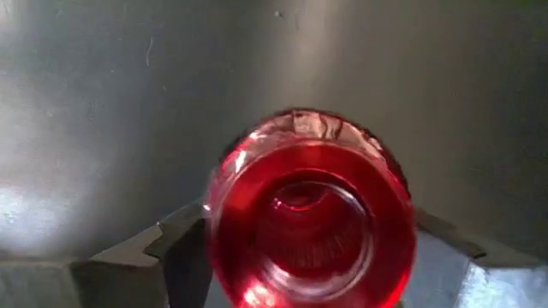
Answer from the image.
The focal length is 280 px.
distance, fingertips to the red vase at (310, 213) (mm)	25
